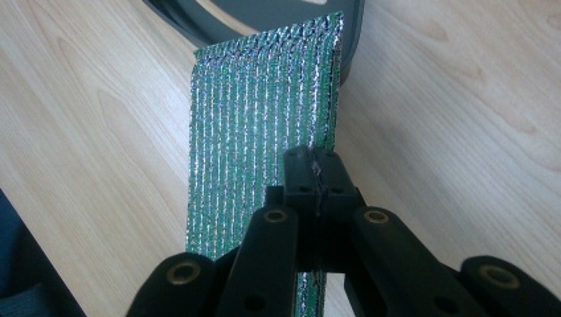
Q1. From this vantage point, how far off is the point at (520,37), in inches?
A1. 7.5 inches.

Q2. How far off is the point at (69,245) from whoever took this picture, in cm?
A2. 23.9 centimetres.

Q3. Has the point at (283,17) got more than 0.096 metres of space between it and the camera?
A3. Yes.

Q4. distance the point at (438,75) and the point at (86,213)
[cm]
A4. 29.1 centimetres.

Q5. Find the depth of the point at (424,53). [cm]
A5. 19.9 centimetres.

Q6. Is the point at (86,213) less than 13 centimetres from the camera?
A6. No.

